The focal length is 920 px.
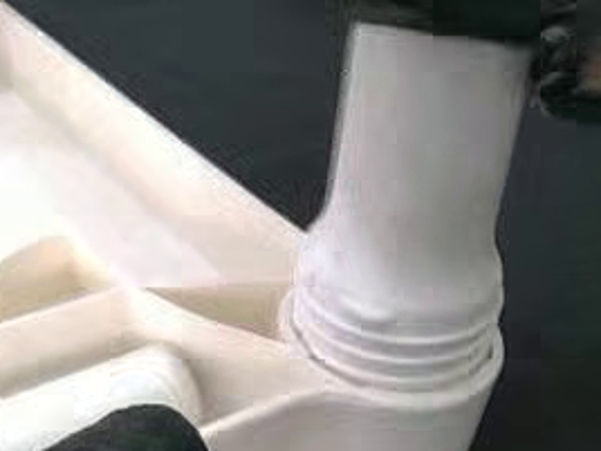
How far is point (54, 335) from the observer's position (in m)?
0.212

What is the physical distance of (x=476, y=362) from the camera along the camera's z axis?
21.1cm

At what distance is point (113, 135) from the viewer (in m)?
0.331

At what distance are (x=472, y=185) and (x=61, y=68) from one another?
21.2cm

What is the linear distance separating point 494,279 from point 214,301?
7.0 centimetres

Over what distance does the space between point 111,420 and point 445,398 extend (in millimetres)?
126

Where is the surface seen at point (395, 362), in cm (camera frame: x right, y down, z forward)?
(2.1, 3.0, 19.6)

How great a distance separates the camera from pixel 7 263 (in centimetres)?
22.6

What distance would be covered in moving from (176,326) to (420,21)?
0.332ft

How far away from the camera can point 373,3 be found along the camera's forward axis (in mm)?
147

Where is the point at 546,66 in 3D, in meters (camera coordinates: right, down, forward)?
(0.042, -0.027, 0.156)

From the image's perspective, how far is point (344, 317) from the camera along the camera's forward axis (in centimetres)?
20.0

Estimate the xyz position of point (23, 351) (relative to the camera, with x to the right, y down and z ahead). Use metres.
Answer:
(-0.061, 0.028, 0.207)

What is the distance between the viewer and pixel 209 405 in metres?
0.217

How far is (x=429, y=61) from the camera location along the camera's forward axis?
0.554 feet

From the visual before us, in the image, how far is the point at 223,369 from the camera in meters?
0.215
